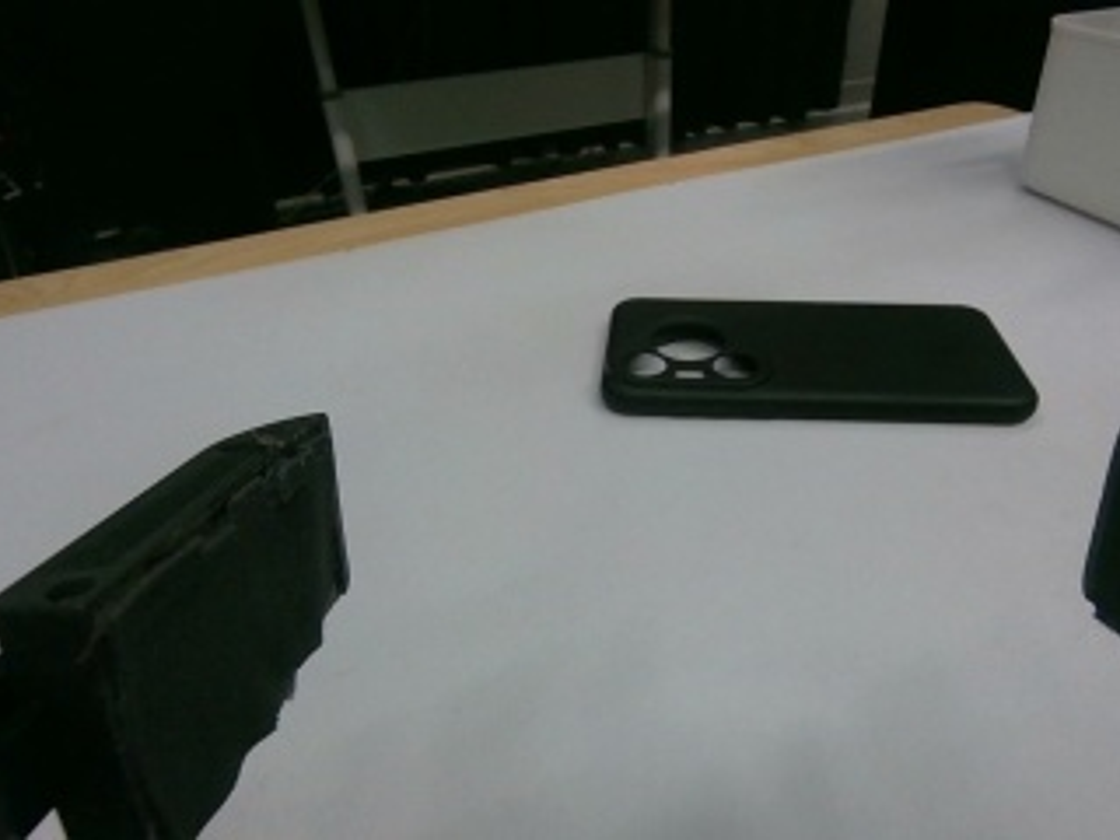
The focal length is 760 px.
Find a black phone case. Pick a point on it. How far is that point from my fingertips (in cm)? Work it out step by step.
Where the fingertips would meet: pixel (708, 471), depth: about 11.4 cm
Black phone case: pixel (708, 358), depth: about 29.6 cm
Forward = object depth - fingertip depth = 29.6 - 11.4 = 18.2 cm
Right of the fingertips: about 1.5 cm
Down from the fingertips: about -3.2 cm
Distance = sqrt(forward^2 + right^2 + down^2) = sqrt(18.2^2 + 1.5^2 + (-3.2)^2) = 18.5 cm
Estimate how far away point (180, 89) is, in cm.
146.3
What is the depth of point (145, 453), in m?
0.267
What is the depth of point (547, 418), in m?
0.286
